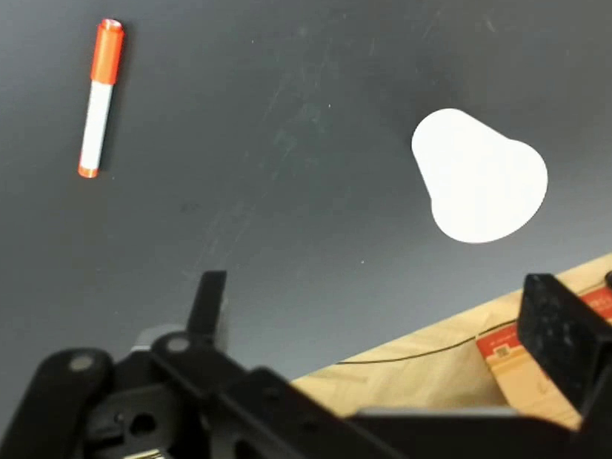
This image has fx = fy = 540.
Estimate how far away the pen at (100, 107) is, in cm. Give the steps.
Actual size: about 14.1 cm
Opposite edges: (90, 178), (113, 19)
Size in the image = sqrt((113 - 90)^2 + (178 - 19)^2) = 161 px
Distance = focal length * actual size / size in the image = 540 * 14.1 / 161 = 47.3 cm
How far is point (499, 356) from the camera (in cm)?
159.4
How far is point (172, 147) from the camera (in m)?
0.501
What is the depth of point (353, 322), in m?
0.631
